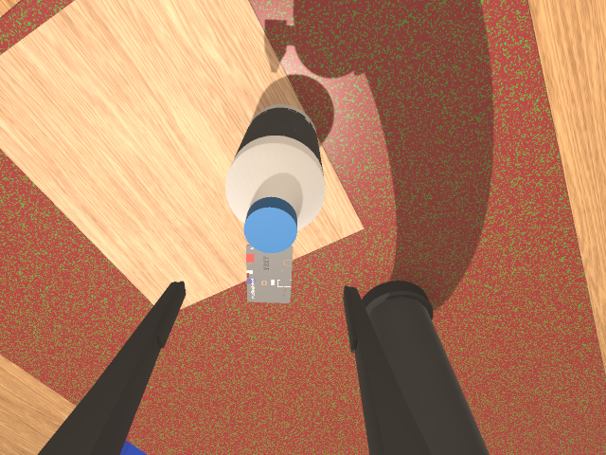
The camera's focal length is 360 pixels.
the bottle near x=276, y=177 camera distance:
217 mm
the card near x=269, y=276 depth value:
432 mm
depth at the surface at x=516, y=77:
325 mm
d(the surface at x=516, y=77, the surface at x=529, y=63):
14 mm
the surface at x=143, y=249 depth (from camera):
412 mm
